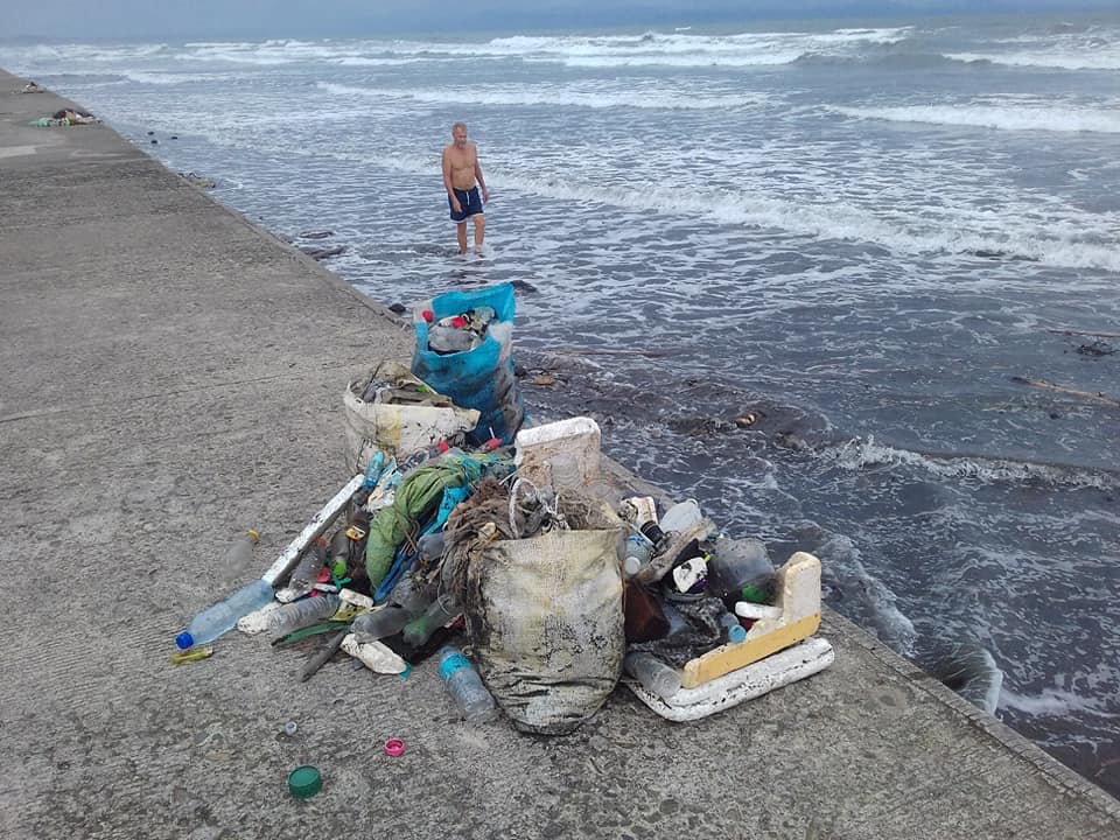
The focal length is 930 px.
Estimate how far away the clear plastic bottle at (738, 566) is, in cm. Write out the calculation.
Edges: (708, 571), (776, 571)
Actual size ≈ 23.3 cm
Size in the image = 776 − 708 = 68 px
Distance from the camera = focal length × actual size / size in the image = 930 × 23.3 / 68 = 318.7 cm
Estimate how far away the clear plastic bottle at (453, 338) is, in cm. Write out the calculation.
Edges: (427, 335), (477, 340)
Actual size ≈ 25.6 cm
Size in the image = √((477 − 427)² + (340 − 335)²) = 50 px
Distance from the camera = focal length × actual size / size in the image = 930 × 25.6 / 50 = 476.2 cm
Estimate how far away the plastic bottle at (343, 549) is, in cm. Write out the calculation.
Edges: (345, 528), (345, 565)
Actual size ≈ 14.7 cm
Size in the image = 565 − 528 = 37 px
Distance from the camera = focal length × actual size / size in the image = 930 × 14.7 / 37 = 369.5 cm
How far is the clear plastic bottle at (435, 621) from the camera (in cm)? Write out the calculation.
Edges: (405, 643), (454, 599)
Actual size ≈ 23.0 cm
Size in the image = √((454 − 405)² + (643 − 599)²) = 66 px
Distance from the camera = focal length × actual size / size in the image = 930 × 23.0 / 66 = 324.1 cm
